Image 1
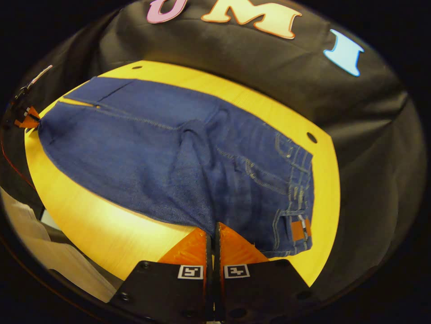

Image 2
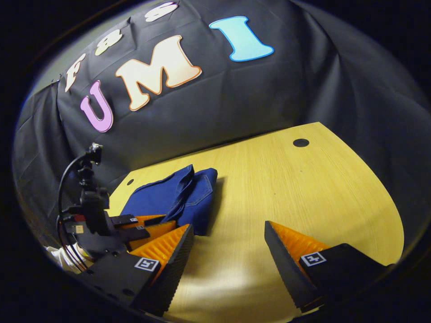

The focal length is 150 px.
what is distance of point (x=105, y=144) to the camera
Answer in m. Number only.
0.707
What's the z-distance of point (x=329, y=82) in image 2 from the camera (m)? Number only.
0.363
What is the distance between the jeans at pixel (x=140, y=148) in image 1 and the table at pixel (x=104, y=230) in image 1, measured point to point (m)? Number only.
0.163
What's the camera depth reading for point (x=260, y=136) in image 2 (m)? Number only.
0.565
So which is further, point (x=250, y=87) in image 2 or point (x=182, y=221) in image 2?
point (x=250, y=87) in image 2
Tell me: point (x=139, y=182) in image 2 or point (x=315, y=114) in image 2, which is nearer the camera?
point (x=315, y=114) in image 2
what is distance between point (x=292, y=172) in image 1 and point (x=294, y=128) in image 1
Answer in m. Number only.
0.246
